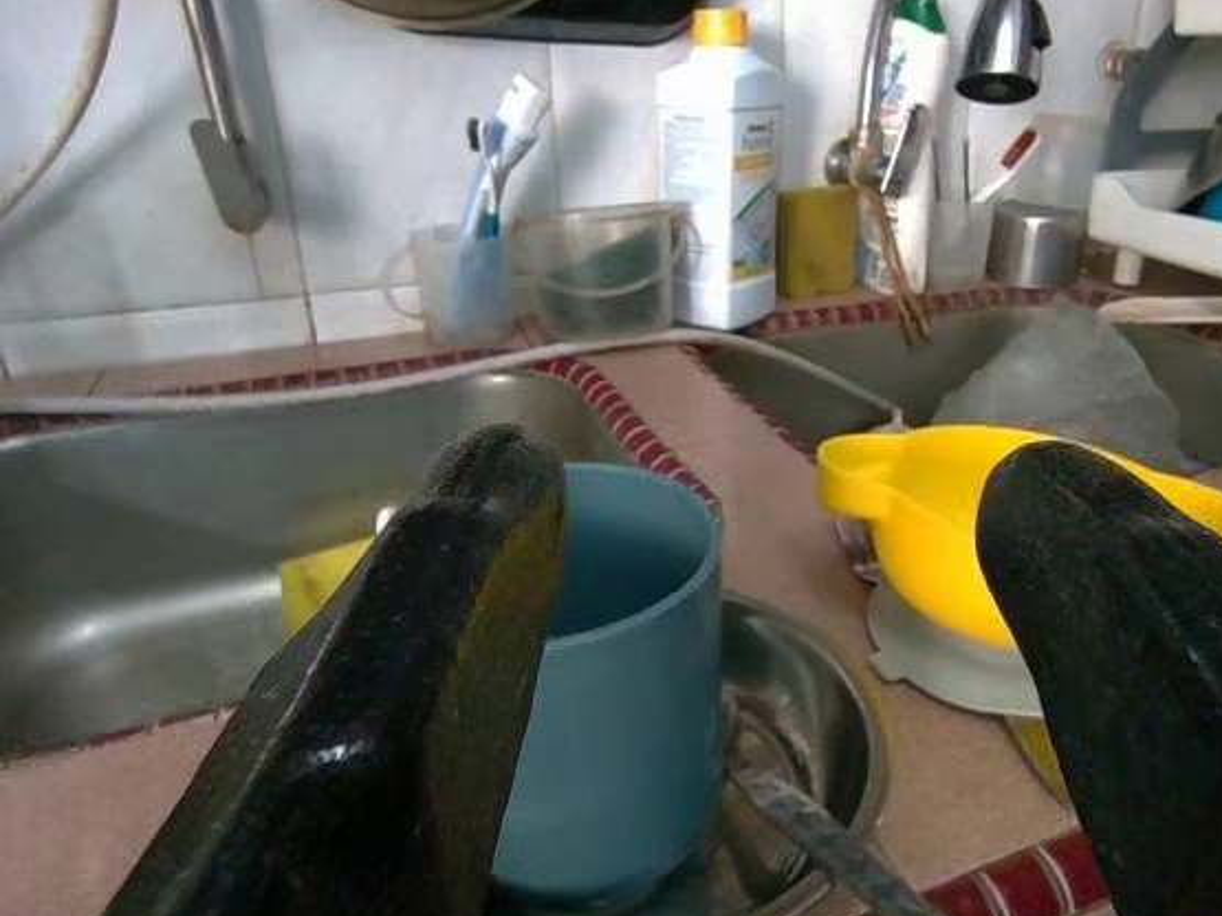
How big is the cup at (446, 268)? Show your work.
True size ≈ 8.5 cm
Endpoints: (446, 225), (446, 344)
Size in the image = 344 − 225 = 119 px
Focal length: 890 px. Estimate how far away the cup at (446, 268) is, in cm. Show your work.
Depth = focal length × true size ÷ size in the image = 890 × 8.5 ÷ 119 = 63.6 cm
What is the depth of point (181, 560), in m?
0.59
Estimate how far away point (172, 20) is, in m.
0.55
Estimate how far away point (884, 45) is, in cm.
71.4
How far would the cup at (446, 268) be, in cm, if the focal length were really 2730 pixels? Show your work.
Depth = focal length × true size ÷ size in the image = 2730 × 8.5 ÷ 119 = 195.0 cm
